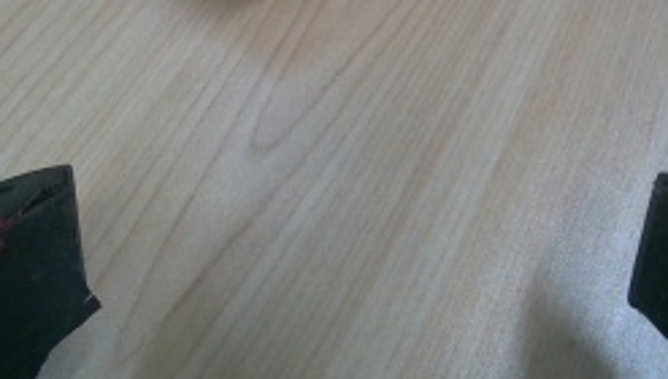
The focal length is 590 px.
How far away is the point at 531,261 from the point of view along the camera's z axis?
0.380ft

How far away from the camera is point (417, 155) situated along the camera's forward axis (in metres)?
0.13

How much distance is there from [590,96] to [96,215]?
111 millimetres

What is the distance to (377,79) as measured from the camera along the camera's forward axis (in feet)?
0.45

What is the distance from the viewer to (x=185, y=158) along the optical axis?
0.13 metres

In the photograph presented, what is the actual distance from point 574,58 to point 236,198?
8.4 centimetres

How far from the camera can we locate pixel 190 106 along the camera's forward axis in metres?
0.13

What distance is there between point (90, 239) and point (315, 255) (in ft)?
0.15

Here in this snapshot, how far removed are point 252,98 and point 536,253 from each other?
0.228ft

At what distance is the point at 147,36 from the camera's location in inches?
5.68

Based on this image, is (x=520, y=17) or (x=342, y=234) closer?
(x=342, y=234)

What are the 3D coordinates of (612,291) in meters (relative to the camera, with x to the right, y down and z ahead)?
(0.052, 0.019, 0.113)

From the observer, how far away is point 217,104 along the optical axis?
134mm

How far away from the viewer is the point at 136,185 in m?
0.12

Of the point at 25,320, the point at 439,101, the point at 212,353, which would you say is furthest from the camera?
the point at 439,101

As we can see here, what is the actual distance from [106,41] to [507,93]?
0.321 feet

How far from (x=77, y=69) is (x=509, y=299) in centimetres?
11.2

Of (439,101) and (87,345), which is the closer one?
(87,345)

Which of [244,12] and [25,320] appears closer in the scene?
[25,320]

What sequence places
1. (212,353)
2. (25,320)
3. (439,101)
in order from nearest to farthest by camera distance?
(25,320), (212,353), (439,101)

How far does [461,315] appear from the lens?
4.38 inches

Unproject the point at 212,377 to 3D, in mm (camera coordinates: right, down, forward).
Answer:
(-22, 34, 107)

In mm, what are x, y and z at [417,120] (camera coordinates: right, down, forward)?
(18, -15, 131)
